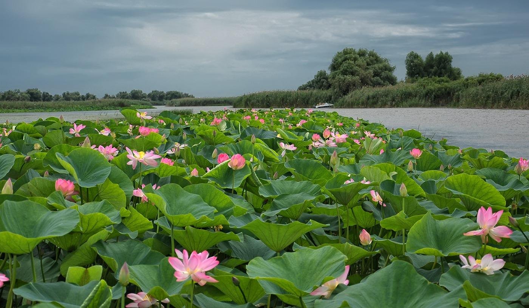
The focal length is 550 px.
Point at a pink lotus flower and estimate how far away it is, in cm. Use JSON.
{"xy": [193, 266], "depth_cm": 242.9}
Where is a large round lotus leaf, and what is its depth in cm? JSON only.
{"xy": [297, 270], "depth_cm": 244.5}
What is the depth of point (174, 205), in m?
2.48
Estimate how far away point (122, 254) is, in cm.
246.5
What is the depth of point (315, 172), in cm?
258.0
